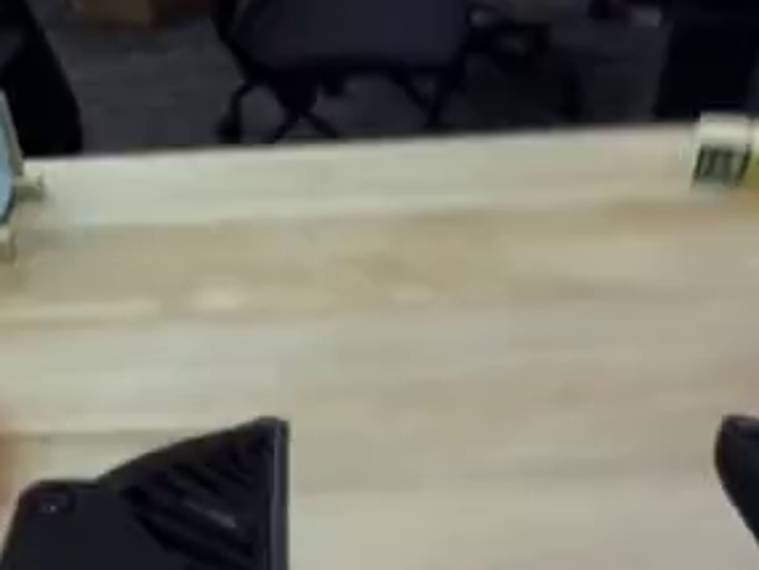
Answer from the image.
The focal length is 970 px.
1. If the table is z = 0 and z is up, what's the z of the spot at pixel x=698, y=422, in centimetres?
Its height is 0.0cm.
